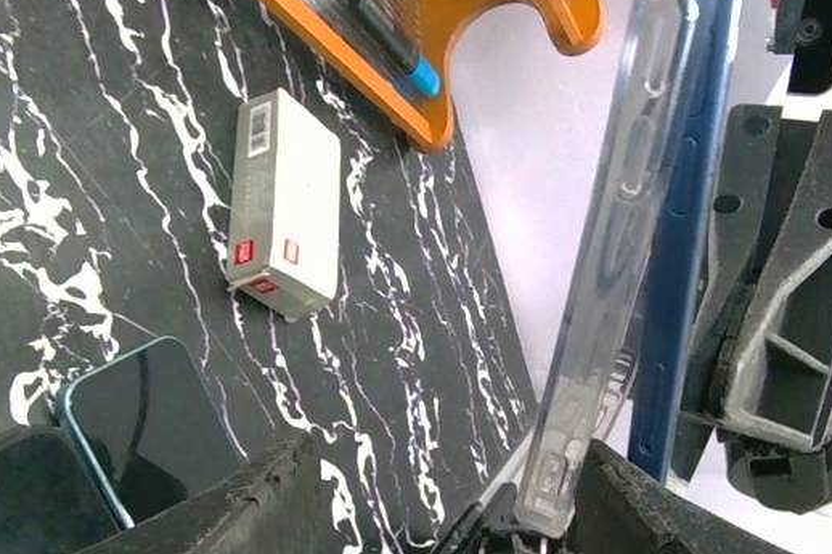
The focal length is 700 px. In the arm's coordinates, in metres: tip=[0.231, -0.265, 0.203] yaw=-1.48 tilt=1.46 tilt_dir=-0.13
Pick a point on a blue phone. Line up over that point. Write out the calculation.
Blue phone: at (688, 215)
Spot straight below the gripper: (445, 450)
Error right in the image ≈ -0.033 m (measured parallel to the ground, though from here the point appears right of the landing spot)
Error up in the image ≈ 0.019 m
Image right, in the arm's axes = (cos(yaw), sin(yaw)) = (cos(-1.48), sin(-1.48)) = (0.091, -0.996)
Image up, in the arm's axes = (-sin(yaw), cos(yaw)) = (0.996, 0.091)
Move = error right * image right + error up * image up = -0.033 * (0.091, -0.996) + 0.019 * (0.996, 0.091) = (0.016, 0.035) m
Target = tip + move = (0.231, -0.265) + (0.016, 0.035) = (0.247, -0.230) m
Length of the move = sqrt(0.016^2 + 0.035^2) = 0.038 m
Lined up before the move (within 0.02 m)? 0.038 >= 0.02, so no
